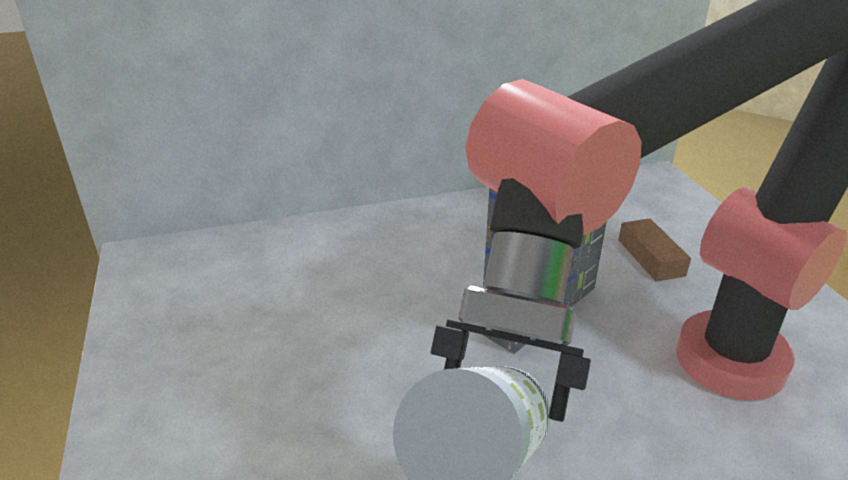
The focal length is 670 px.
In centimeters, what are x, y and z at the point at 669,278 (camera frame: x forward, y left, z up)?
(95.7, -34.9, -5.5)

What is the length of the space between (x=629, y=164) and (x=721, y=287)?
0.307 m

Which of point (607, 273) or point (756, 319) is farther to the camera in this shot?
point (607, 273)

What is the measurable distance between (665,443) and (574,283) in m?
0.236

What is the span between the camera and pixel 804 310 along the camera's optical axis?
903 millimetres

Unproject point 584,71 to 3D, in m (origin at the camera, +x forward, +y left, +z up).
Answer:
(1.108, -0.264, 0.277)

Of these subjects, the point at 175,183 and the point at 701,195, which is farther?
the point at 701,195

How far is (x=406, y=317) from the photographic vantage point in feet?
2.918

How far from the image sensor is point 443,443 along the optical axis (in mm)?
388

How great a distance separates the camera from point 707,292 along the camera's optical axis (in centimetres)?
93.4

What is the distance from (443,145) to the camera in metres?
1.109

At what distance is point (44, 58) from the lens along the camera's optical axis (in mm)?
871

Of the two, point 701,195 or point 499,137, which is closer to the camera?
point 499,137

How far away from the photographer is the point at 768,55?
1.814 ft

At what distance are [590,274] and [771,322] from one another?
23.6 centimetres

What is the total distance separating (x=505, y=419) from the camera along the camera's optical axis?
1.251 feet

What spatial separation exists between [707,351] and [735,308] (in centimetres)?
7.1
